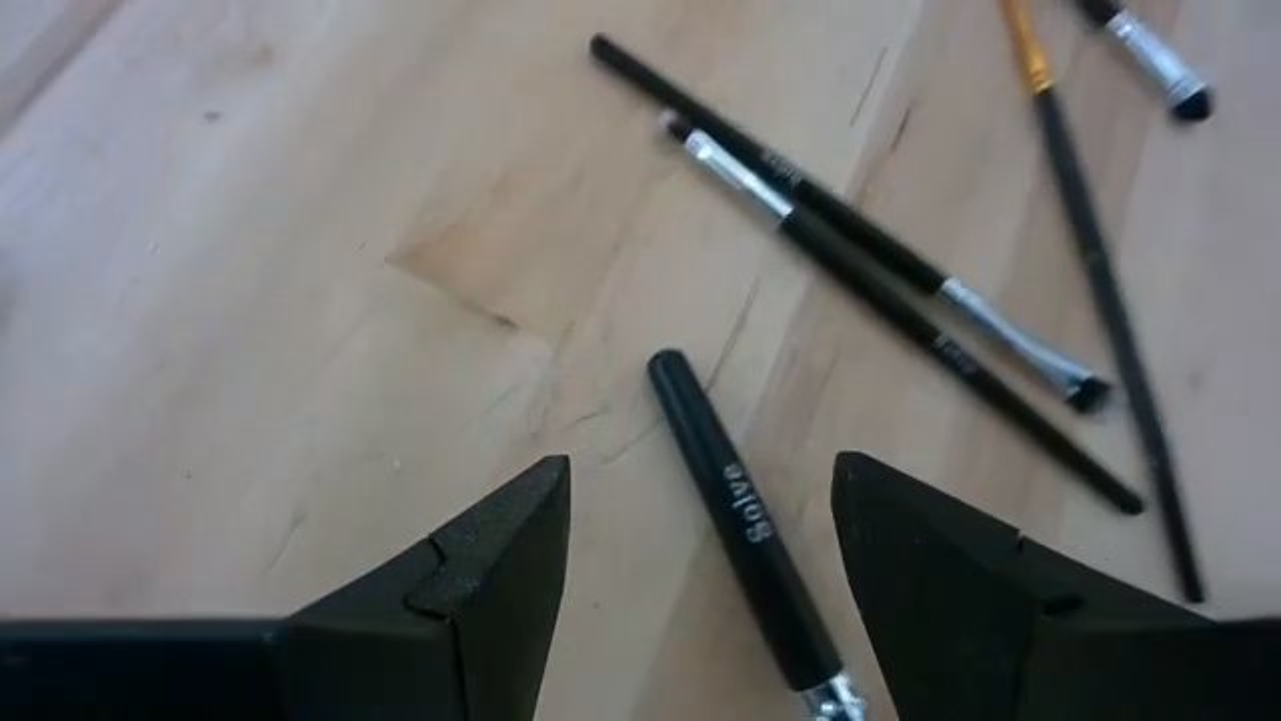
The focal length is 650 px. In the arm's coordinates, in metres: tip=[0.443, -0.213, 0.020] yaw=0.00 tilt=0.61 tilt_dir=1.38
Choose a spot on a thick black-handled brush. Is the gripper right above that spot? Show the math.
Thick black-handled brush: at (745, 525)
Where the gripper would land: (675, 491)
Error right in the picture ~ 0.013 m
Error up in the picture ~ -0.007 m
Picture right, in the arm's axes = (cos(yaw), sin(yaw)) = (cos(0.00), sin(0.00)) = (1.000, 0.000)
Picture up, in the arm's axes = (-sin(yaw), cos(yaw)) = (0.000, 1.000)
Move = error right * picture right + error up * picture up = 0.013 * (1.000, 0.000) + (-0.007) * (0.000, 1.000) = (0.013, -0.007) m
Goal = tip + move = (0.443, -0.213) + (0.013, -0.007) = (0.456, -0.220) m
Distance to move = sqrt(0.013**2 + (-0.007)**2) = 0.015 m
Lined up (within 0.02 m)? 0.015 < 0.02, so yes
